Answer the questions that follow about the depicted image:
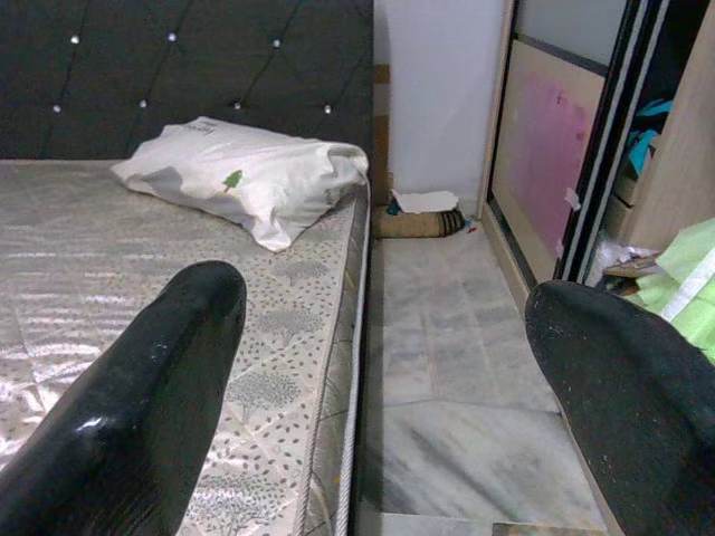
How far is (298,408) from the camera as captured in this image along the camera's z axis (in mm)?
590

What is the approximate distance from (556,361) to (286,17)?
1303 millimetres

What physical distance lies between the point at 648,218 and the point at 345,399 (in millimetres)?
817

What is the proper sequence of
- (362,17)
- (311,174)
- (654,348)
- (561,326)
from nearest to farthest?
(654,348), (561,326), (311,174), (362,17)

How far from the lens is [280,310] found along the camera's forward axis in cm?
75.8

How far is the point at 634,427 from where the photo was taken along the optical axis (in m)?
0.068

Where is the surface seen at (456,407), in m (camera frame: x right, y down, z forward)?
(0.222, 0.323, 1.054)

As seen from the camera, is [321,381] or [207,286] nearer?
[207,286]

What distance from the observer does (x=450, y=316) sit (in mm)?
1317

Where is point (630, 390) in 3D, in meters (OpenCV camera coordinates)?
(0.041, 0.019, 0.069)

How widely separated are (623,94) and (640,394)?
1.003 metres

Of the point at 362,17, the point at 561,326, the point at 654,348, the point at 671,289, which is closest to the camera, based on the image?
the point at 654,348

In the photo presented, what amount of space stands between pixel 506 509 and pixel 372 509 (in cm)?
25.4

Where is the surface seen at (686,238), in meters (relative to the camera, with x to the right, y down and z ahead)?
(0.539, -0.049, 0.747)

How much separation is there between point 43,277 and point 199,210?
13.72 inches

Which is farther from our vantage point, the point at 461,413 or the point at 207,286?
the point at 461,413

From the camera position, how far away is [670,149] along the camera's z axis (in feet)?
3.061

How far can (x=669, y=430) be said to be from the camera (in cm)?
6.1

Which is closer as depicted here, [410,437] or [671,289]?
[671,289]

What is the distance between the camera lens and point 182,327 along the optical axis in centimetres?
7.2

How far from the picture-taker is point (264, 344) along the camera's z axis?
68.9 cm

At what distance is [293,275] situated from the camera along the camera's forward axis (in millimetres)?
847

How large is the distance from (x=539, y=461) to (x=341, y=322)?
541 mm
